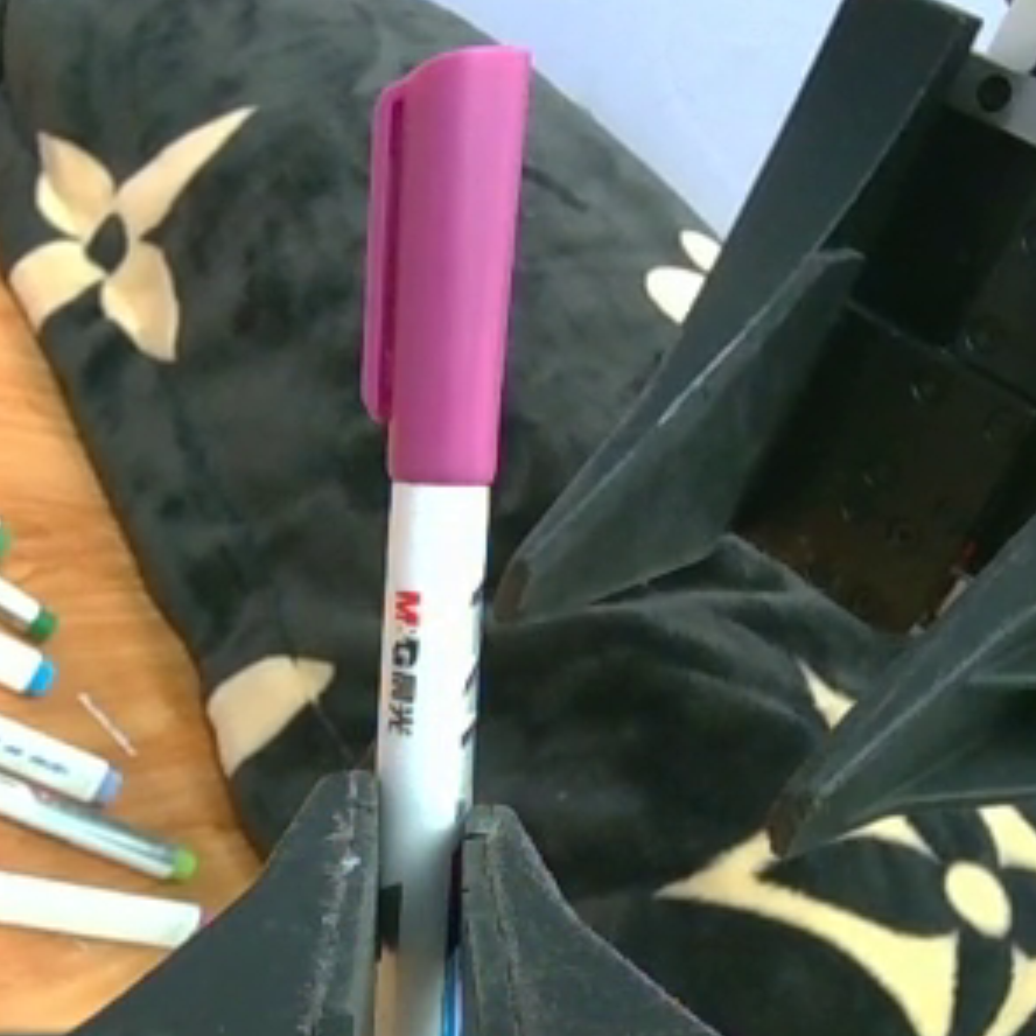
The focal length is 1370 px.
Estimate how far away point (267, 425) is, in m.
0.488
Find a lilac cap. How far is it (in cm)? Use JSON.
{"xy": [453, 120], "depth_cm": 12.7}
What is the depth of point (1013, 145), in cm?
22.4
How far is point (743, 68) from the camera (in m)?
0.760
